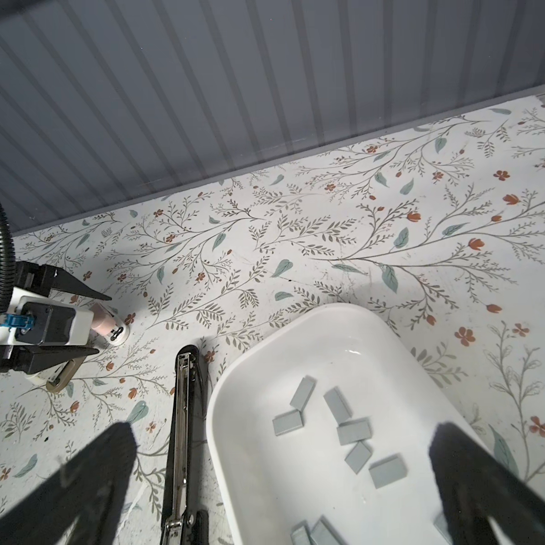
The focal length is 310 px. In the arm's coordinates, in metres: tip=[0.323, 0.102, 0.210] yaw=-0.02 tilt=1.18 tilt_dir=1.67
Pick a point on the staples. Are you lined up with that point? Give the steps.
Staples: at (354, 432)
Where the gripper would land, going straight down: (348, 498)
Gap right in the picture ≈ 0.011 m
Gap up in the picture ≈ 0.043 m
Picture right, in the arm's axes = (cos(yaw), sin(yaw)) = (cos(-0.02), sin(-0.02)) = (1.000, -0.020)
Picture up, in the arm's axes = (-sin(yaw), cos(yaw)) = (0.020, 1.000)
Move = gap right · picture right + gap up · picture up = 0.011 · (1.000, -0.020) + 0.043 · (0.020, 1.000) = (0.012, 0.043) m
Goal = tip + move = (0.323, 0.102) + (0.012, 0.043) = (0.335, 0.145) m
Length of the move = √(0.012² + 0.043²) = 0.045 m
Lined up (within 0.02 m)? 0.045 ≥ 0.02, so no
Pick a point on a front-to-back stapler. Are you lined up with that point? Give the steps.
Front-to-back stapler: at (181, 414)
Where the gripper would land, going straight down: (348, 498)
Gap right in the picture ≈ -0.146 m
Gap up in the picture ≈ 0.063 m
Picture right, in the arm's axes = (cos(yaw), sin(yaw)) = (cos(-0.02), sin(-0.02)) = (1.000, -0.020)
Picture up, in the arm's axes = (-sin(yaw), cos(yaw)) = (0.020, 1.000)
Move = gap right · picture right + gap up · picture up = -0.146 · (1.000, -0.020) + 0.063 · (0.020, 1.000) = (-0.145, 0.066) m
Goal = tip + move = (0.323, 0.102) + (-0.145, 0.066) = (0.178, 0.168) m
Length of the move = √((-0.145)² + 0.066²) = 0.159 m
Lined up (within 0.02 m)? 0.159 ≥ 0.02, so no
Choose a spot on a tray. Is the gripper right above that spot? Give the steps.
Tray: at (335, 309)
Where the gripper would land, going straight down: (348, 498)
Gap right in the picture ≈ 0.013 m (measured in the arm's xy plane; from this camera angle, the point appears left of the landing spot)
Gap up in the picture ≈ 0.120 m
Picture right, in the arm's axes = (cos(yaw), sin(yaw)) = (cos(-0.02), sin(-0.02)) = (1.000, -0.020)
Picture up, in the arm's axes = (-sin(yaw), cos(yaw)) = (0.020, 1.000)
Move = gap right · picture right + gap up · picture up = 0.013 · (1.000, -0.020) + 0.120 · (0.020, 1.000) = (0.015, 0.120) m
Goal = tip + move = (0.323, 0.102) + (0.015, 0.120) = (0.338, 0.222) m
Length of the move = √(0.015² + 0.120²) = 0.121 m
Lined up (within 0.02 m)? 0.121 ≥ 0.02, so no
